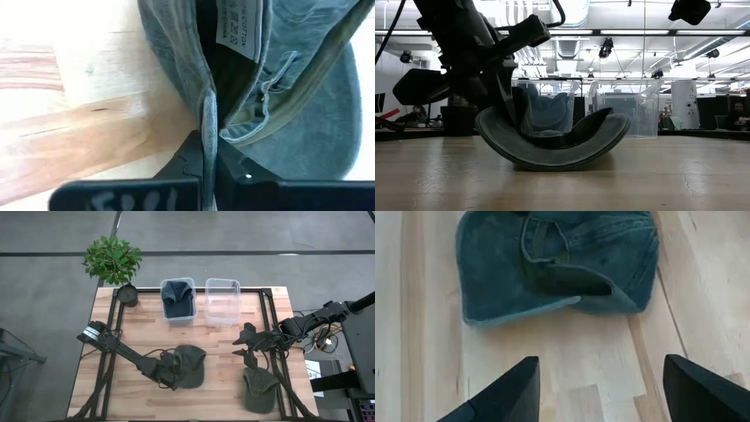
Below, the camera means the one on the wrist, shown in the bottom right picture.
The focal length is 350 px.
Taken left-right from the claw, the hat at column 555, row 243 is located 34 mm to the left.
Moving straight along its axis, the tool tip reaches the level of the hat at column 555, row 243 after 296 mm.
